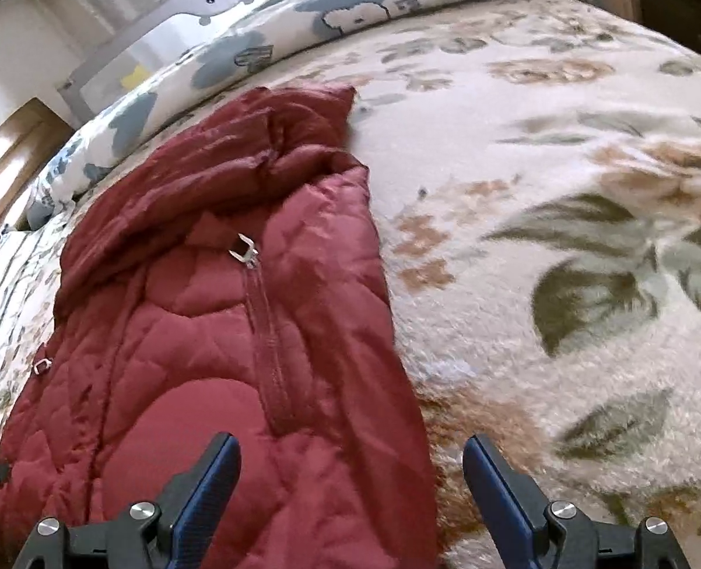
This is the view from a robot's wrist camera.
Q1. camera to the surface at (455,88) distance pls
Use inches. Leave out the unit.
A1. 14.9

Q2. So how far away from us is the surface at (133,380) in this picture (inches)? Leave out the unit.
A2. 8.0

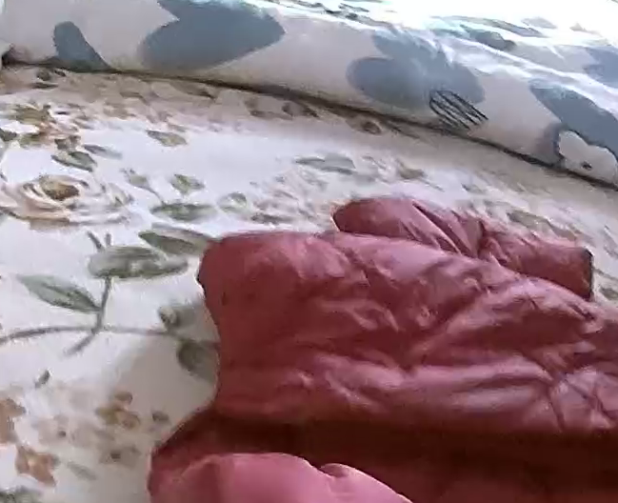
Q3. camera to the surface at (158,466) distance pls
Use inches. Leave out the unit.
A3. 12.0

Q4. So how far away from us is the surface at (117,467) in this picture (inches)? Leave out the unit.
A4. 12.6

